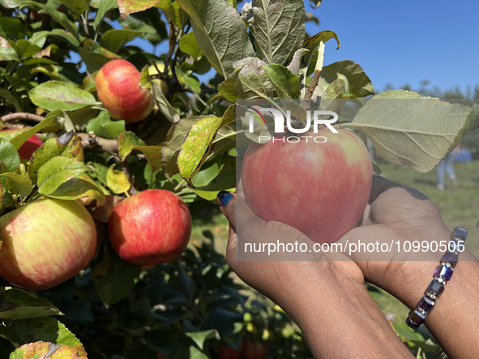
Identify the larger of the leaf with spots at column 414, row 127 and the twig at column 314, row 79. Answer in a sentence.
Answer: Comparing the leaf with spots at column 414, row 127 and the twig at column 314, row 79, the one that measures more along its longest axis is the leaf with spots.
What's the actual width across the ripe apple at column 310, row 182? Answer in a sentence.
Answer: The ripe apple at column 310, row 182 has a width of 85 millimetres.
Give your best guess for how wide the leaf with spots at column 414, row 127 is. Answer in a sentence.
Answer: The leaf with spots at column 414, row 127 is roughly 47 millimetres across.
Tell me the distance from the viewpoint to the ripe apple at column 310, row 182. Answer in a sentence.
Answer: The ripe apple at column 310, row 182 appears at a camera distance of 362 millimetres.
